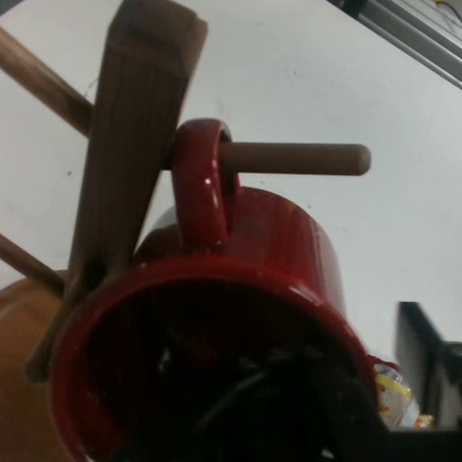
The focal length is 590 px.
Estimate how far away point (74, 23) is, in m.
0.558
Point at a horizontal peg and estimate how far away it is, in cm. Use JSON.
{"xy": [294, 157], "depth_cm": 17.4}
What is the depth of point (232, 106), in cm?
57.4
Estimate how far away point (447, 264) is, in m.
0.569
